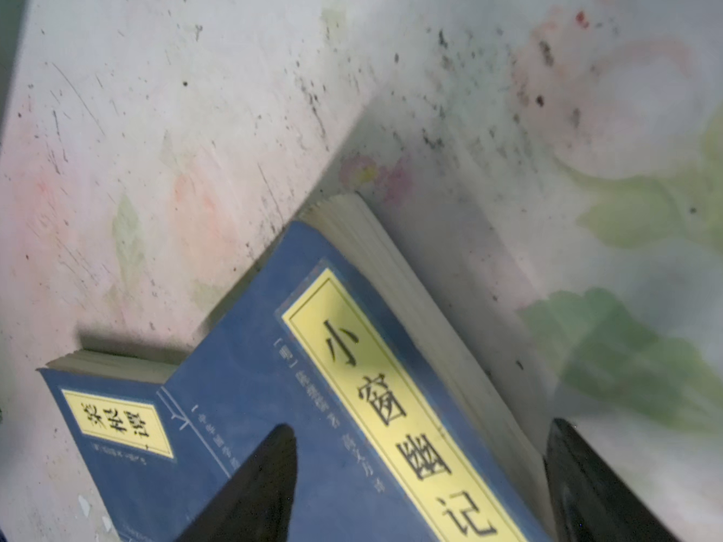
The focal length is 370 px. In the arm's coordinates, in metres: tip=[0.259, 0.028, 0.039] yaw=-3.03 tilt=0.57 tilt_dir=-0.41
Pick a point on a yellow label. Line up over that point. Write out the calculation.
Yellow label: at (462, 511)
Spot straight below the gripper: (424, 423)
Gap right in the image ~ 0.010 m
Gap up in the image ~ -0.025 m
Image right, in the arm's axes = (cos(yaw), sin(yaw)) = (cos(-3.03), sin(-3.03)) = (-0.994, -0.111)
Image up, in the arm's axes = (-sin(yaw), cos(yaw)) = (0.111, -0.994)
Move = gap right * image right + gap up * image up = 0.010 * (-0.994, -0.111) + (-0.025) * (0.111, -0.994) = (-0.013, 0.024) m
Goal = tip + move = (0.259, 0.028) + (-0.013, 0.024) = (0.246, 0.052) m
Distance to move = sqrt((-0.013)**2 + 0.024**2) = 0.027 m
Lined up to begin with (within 0.02 m)? 0.027 >= 0.02, so no
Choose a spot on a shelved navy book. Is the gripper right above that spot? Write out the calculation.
Shelved navy book: at (307, 357)
Spot straight below the gripper: (424, 423)
Gap right in the image ~ -0.041 m
Gap up in the image ~ 0.009 m
Image right, in the arm's axes = (cos(yaw), sin(yaw)) = (cos(-3.03), sin(-3.03)) = (-0.994, -0.111)
Image up, in the arm's axes = (-sin(yaw), cos(yaw)) = (0.111, -0.994)
Move = gap right * image right + gap up * image up = -0.041 * (-0.994, -0.111) + 0.009 * (0.111, -0.994) = (0.042, -0.004) m
Goal = tip + move = (0.259, 0.028) + (0.042, -0.004) = (0.301, 0.024) m
Distance to move = sqrt(0.042**2 + (-0.004)**2) = 0.042 m
Lined up (within 0.02 m)? 0.042 >= 0.02, so no
